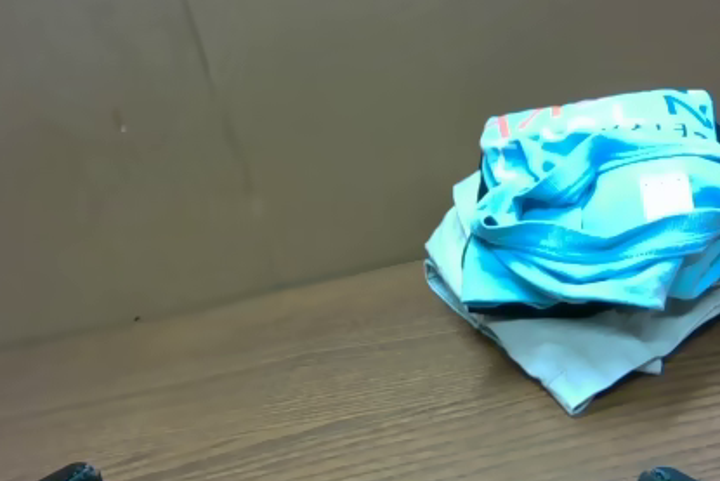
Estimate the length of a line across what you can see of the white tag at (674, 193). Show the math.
Real span ≈ 2.7 cm
Edge pixels: (643, 199), (691, 190)
Span in the image = √((691 - 643)² + (199 - 190)²) = 49 px
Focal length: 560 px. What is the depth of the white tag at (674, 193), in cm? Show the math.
Distance from the camera = focal length · real span / span in the image = 560 · 2.7 / 49 = 30.9 cm
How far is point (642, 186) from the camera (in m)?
0.333
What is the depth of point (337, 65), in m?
0.534
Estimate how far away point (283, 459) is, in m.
0.387
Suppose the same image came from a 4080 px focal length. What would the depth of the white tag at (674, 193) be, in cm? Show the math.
Distance from the camera = focal length · real span / span in the image = 4080 · 2.7 / 49 = 224.8 cm
